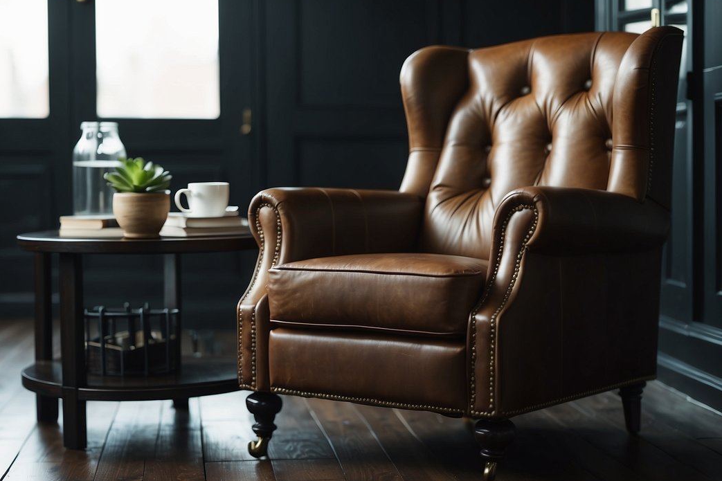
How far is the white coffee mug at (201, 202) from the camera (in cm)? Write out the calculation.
Edges: (174, 199), (229, 199)
Real span ≈ 13.8 cm
Apparent span = 229 − 174 = 55 px
Focal length ≈ 920 px
Distance = focal length × real span / apparent span = 920 × 13.8 / 55 = 230.8 cm
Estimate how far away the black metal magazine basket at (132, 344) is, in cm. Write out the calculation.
Edges: (84, 340), (179, 340)
Real span ≈ 24.2 cm
Apparent span = 179 − 84 = 95 px
Distance = focal length × real span / apparent span = 920 × 24.2 / 95 = 234.4 cm
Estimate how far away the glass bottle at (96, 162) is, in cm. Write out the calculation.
Edges: (99, 121), (99, 215)
Real span ≈ 25.3 cm
Apparent span = 215 − 121 = 94 px
Distance = focal length × real span / apparent span = 920 × 25.3 / 94 = 247.6 cm
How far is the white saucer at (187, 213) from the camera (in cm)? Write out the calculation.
Edges: (169, 213), (238, 210)
Real span ≈ 17.8 cm
Apparent span = √((238 − 169)² + (213 − 210)²) = 69 px
Distance = focal length × real span / apparent span = 920 × 17.8 / 69 = 237.3 cm
